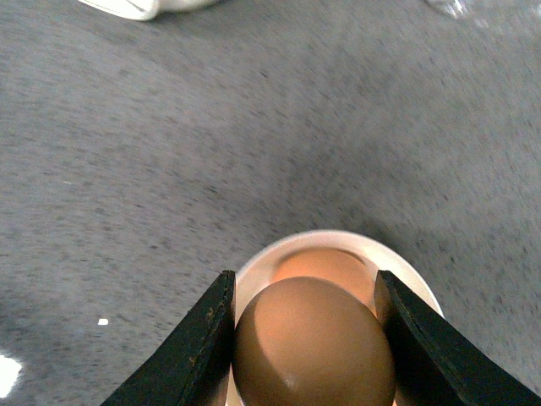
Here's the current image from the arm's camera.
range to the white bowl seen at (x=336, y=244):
17.7 cm
